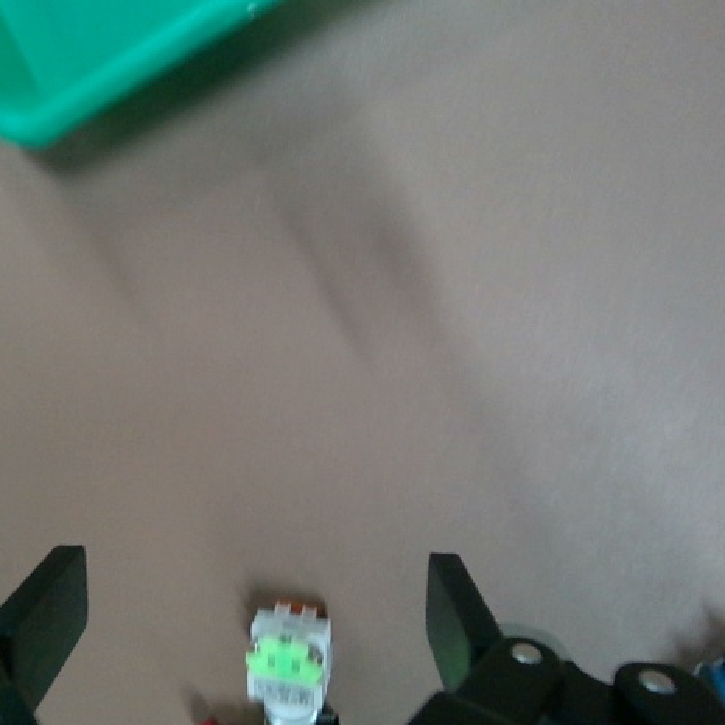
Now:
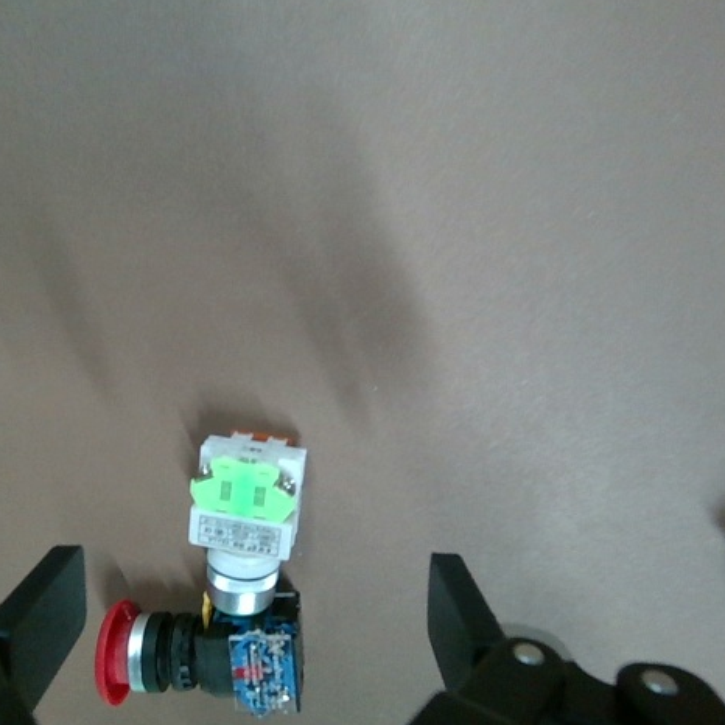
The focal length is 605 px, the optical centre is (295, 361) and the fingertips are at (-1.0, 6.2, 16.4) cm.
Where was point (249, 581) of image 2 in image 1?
[296, 720]
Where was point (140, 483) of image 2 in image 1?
[211, 635]
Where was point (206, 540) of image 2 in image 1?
[260, 694]
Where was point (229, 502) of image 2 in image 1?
[274, 669]
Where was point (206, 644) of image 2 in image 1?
out of view
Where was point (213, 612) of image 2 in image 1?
out of view
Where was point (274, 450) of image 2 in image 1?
[306, 623]
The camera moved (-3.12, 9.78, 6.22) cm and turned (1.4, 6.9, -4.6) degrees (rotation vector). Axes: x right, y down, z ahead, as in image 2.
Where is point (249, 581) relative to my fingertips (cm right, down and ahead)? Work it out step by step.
Same point in image 1: (296, 720)
Lens distortion: small
Corrected for the turn = (296, 720) rotated by (-1.4, -6.9, 4.6) degrees = (192, 740)
Parallax in y = 740 - 581 = 159 px
Pixels from centre = 740 - 361 = 379 px
Depth = (focal length * move down - pixels from centre * move ahead) / parallax = (605 * 9.78 - 379 * 6.22) / 159 = (5916.9 - 2357.38) / 159 = 3559.52 / 159 = 22.4 cm
Right of the camera = (x - centre x) * depth / focal length = (249 - 295) * 22.4 / 605 = -1.7 cm
Down from the camera = (y - centre y) * depth / focal length = (581 - 361) * 22.4 / 605 = 8.1 cm
From the fingertips = (right, down, depth) - fingertips = (-1.7, 8.1, 22.4) - (-1.0, 6.2, 16.4) = (-0.7, 1.9, 6.0) cm
Between the fingers? no
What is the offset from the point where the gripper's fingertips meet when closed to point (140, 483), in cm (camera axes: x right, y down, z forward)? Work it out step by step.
Same point in image 1: (211, 635)
Lens distortion: small
Corrected for the turn = (211, 635) rotated by (-1.4, -6.9, 4.6) degrees = (110, 650)
Parallax in y = 650 - 483 = 167 px
Pixels from centre = 650 - 361 = 289 px
Depth = (focal length * move down - pixels from centre * move ahead) / parallax = (605 * 9.78 - 289 * 6.22) / 167 = (5916.9 - 1797.58) / 167 = 4119.32 / 167 = 24.7 cm
Right of the camera = (x - centre x) * depth / focal length = (140 - 295) * 24.7 / 605 = -6.3 cm
Down from the camera = (y - centre y) * depth / focal length = (483 - 361) * 24.7 / 605 = 5.0 cm
From the fingertips = (right, down, depth) - fingertips = (-6.3, 5.0, 24.7) - (-1.0, 6.2, 16.4) = (-5.3, -1.2, 8.3) cm
Between the fingers? no
